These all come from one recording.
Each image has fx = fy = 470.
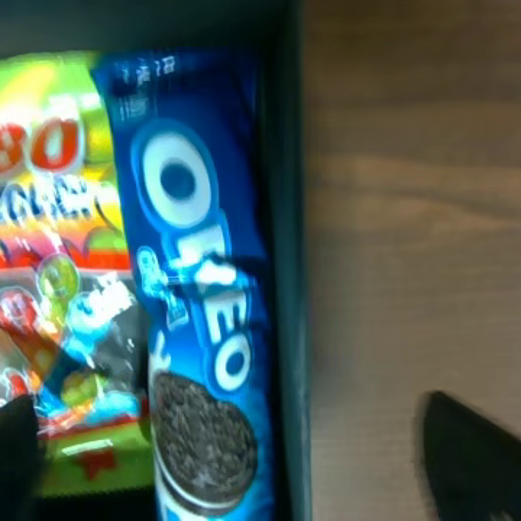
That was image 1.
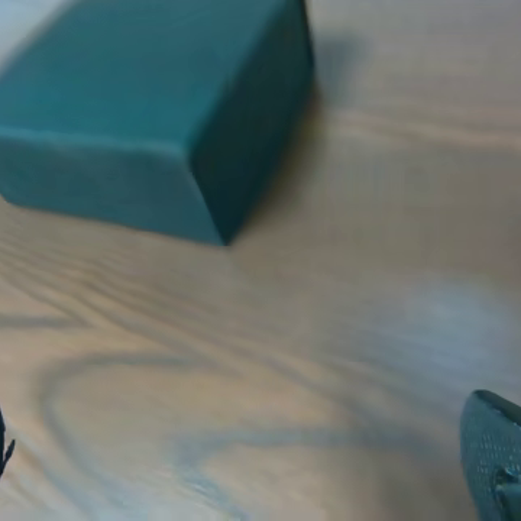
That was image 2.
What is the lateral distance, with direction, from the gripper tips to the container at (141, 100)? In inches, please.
left 1.9 inches
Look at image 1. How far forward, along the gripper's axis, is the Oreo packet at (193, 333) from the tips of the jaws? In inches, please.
2.2 inches
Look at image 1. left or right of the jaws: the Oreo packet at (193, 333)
left
